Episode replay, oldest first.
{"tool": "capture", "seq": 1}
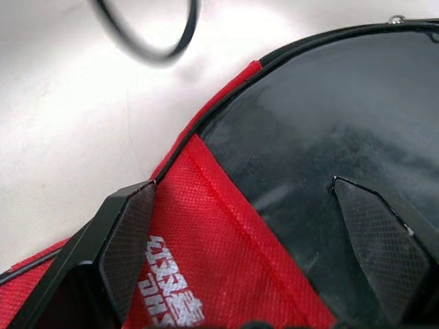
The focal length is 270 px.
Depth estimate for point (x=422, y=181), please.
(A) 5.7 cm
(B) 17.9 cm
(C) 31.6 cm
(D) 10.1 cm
D
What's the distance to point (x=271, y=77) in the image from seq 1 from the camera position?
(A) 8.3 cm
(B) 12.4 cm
B
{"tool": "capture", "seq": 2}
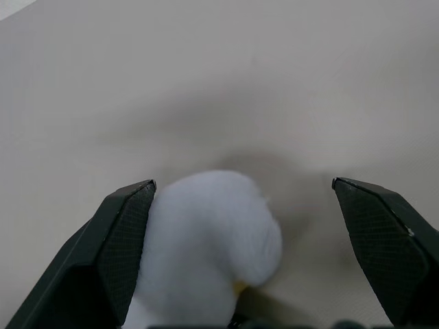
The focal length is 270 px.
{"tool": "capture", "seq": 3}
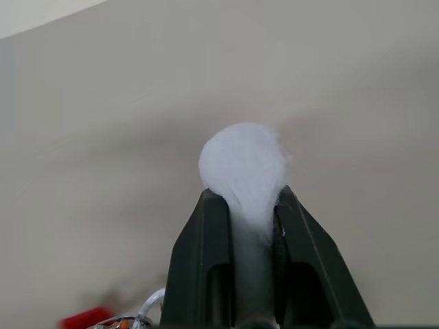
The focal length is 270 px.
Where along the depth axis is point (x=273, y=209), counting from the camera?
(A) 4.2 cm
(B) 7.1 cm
B
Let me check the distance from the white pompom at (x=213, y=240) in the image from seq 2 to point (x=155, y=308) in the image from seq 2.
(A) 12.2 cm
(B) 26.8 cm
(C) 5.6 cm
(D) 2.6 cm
D
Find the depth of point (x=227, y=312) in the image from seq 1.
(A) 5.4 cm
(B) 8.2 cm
B
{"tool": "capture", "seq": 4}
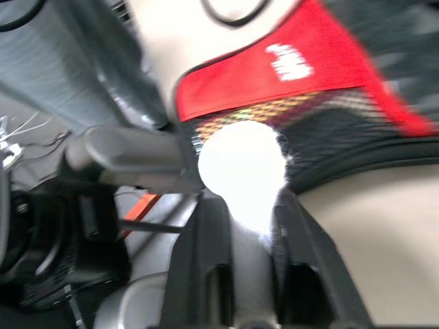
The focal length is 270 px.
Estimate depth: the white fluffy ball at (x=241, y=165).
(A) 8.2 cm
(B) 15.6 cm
A
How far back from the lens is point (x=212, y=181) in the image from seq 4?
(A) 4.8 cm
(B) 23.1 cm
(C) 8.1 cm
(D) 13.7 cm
C
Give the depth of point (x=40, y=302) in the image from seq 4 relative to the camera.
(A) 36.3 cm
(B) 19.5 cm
B
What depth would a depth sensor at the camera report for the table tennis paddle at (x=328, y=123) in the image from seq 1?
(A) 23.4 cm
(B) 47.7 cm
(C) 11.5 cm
C
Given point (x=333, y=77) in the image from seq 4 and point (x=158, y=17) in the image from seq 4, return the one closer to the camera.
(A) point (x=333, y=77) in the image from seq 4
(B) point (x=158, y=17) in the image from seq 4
A
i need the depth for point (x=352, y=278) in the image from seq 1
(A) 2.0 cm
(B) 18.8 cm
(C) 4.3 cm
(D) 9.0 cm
D
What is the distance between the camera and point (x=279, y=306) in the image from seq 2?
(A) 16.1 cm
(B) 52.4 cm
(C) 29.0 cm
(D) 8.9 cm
D
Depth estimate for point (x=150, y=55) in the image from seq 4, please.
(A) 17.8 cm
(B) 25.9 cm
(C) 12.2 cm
B
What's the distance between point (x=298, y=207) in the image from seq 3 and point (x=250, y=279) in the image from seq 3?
2.2 cm.
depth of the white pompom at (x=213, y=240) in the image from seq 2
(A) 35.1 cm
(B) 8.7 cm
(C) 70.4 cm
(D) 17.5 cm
B
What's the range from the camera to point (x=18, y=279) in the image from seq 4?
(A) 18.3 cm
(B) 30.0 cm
A
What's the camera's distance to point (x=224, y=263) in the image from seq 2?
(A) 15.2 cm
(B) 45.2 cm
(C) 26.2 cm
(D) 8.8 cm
D
